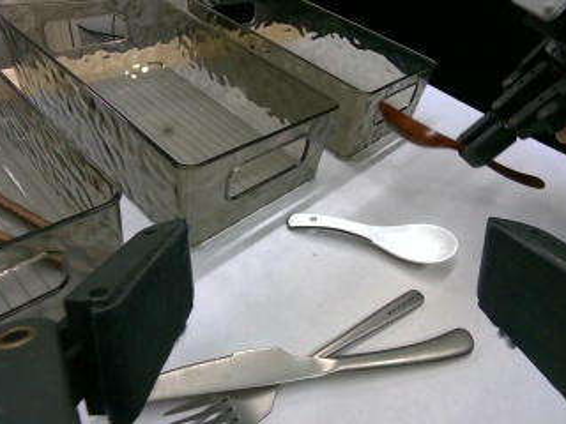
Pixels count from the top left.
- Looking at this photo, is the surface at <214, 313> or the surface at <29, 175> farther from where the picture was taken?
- Farther: the surface at <29, 175>
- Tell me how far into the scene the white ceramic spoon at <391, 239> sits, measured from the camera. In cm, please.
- About 30.4cm from the camera.
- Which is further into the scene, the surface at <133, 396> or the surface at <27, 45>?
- Looks like the surface at <27, 45>.
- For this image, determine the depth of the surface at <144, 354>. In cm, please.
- Close to 7.3cm.
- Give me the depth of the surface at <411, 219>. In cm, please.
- That's 34.2cm.
